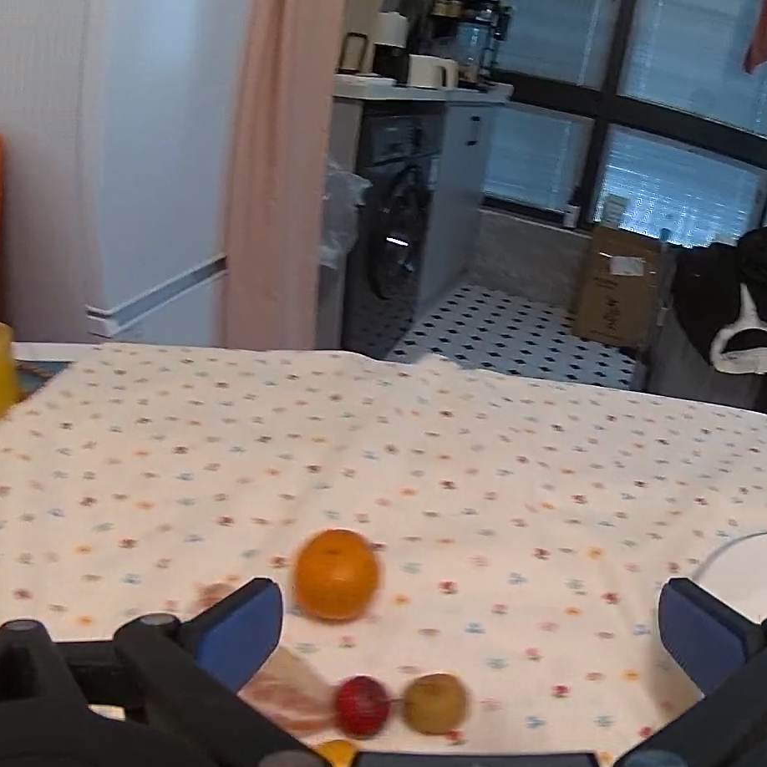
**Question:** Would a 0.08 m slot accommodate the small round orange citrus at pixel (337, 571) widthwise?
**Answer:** Yes

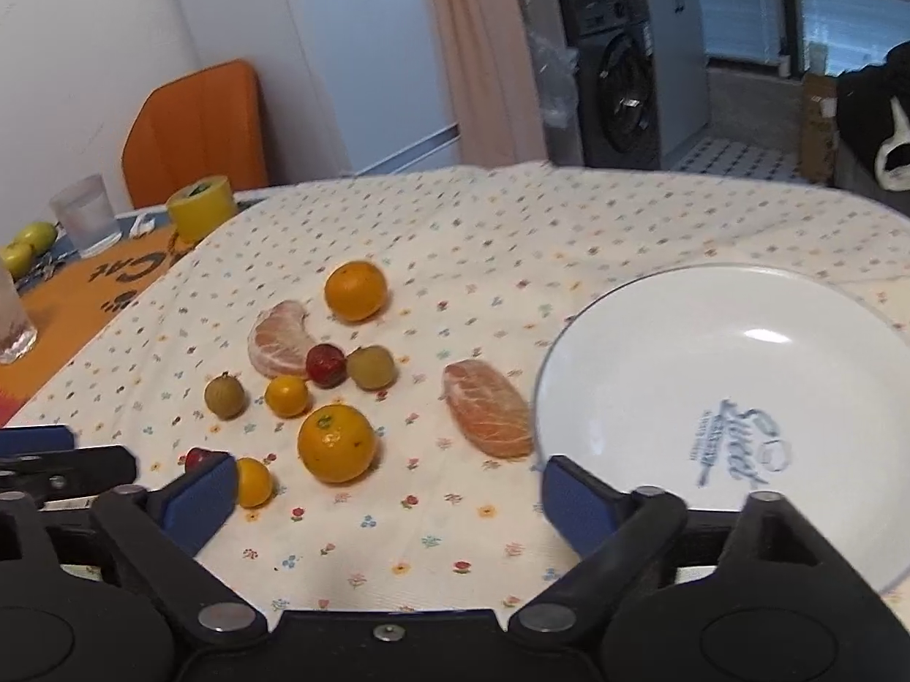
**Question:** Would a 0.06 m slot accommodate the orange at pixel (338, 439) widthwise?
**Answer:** Yes

